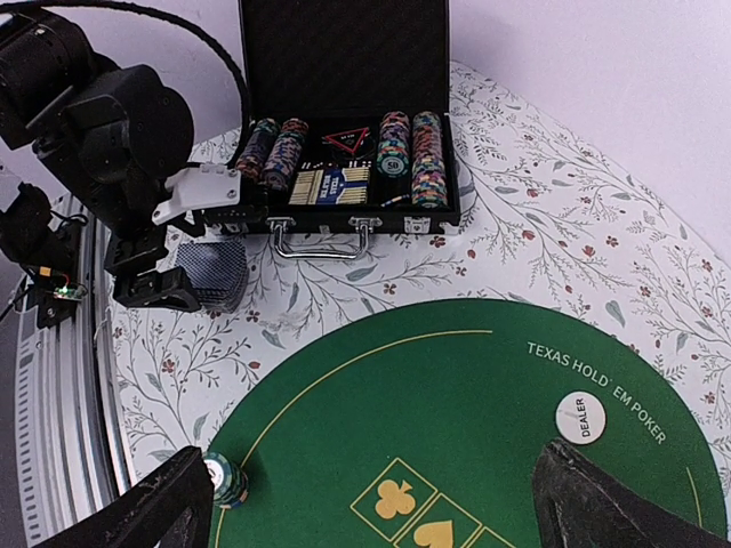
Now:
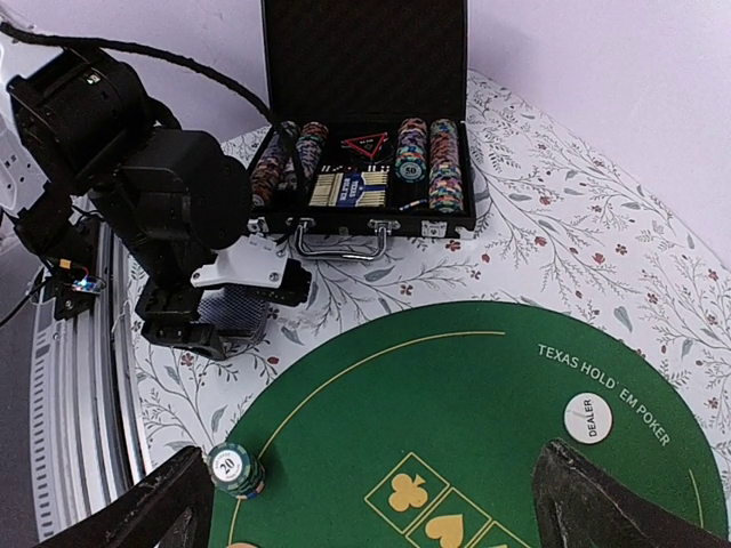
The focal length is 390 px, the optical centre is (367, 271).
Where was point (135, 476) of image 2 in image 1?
[121, 486]
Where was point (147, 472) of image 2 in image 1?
[135, 479]
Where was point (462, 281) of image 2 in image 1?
[447, 278]
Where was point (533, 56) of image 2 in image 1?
[518, 46]
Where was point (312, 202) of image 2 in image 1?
[292, 201]
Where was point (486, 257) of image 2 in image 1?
[471, 253]
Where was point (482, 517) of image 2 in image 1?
[472, 523]
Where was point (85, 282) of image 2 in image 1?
[66, 289]
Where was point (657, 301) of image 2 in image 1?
[650, 294]
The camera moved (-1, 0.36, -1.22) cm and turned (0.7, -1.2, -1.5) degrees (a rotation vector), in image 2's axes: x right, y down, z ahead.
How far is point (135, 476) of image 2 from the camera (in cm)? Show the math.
Same point in image 1: (121, 486)
Lens distortion: too large to triangulate
Estimated depth ~ 29.5 cm
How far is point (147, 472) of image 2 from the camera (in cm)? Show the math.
Same point in image 1: (135, 479)
Lens distortion: too large to triangulate
Estimated depth ~ 29.4 cm
